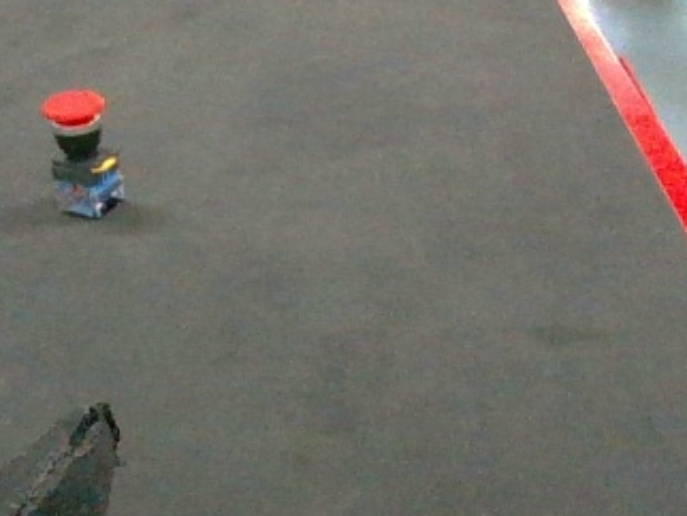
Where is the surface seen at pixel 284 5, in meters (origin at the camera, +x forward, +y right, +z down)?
(1.014, -0.070, -0.301)

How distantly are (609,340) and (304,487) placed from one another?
0.626 ft

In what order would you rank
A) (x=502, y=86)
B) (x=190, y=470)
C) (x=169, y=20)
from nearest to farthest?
(x=190, y=470)
(x=502, y=86)
(x=169, y=20)

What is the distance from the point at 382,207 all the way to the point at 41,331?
23.8cm

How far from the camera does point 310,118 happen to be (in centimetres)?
73.5

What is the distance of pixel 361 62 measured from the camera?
0.851 m

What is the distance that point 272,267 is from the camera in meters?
0.529

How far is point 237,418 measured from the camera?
1.372ft

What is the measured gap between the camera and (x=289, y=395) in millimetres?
431

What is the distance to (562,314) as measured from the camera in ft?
1.599

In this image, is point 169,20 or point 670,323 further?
point 169,20

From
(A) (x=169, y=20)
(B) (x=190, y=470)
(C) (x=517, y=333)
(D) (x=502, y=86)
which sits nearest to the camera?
(B) (x=190, y=470)

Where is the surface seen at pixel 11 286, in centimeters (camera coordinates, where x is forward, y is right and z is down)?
(51.5, -19.6, 1.7)

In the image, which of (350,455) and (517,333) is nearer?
(350,455)

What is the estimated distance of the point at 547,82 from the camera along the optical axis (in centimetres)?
80.3

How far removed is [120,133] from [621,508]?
49.7cm

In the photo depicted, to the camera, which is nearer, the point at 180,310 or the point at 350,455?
the point at 350,455

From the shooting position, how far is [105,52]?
0.878 meters

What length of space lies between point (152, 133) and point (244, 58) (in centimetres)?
19.6

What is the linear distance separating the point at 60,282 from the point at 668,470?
35.2 cm

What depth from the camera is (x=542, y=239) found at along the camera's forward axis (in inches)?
21.93

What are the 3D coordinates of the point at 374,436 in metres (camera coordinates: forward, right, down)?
(0.407, 0.015, 0.084)

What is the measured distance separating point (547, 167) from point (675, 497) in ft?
1.077
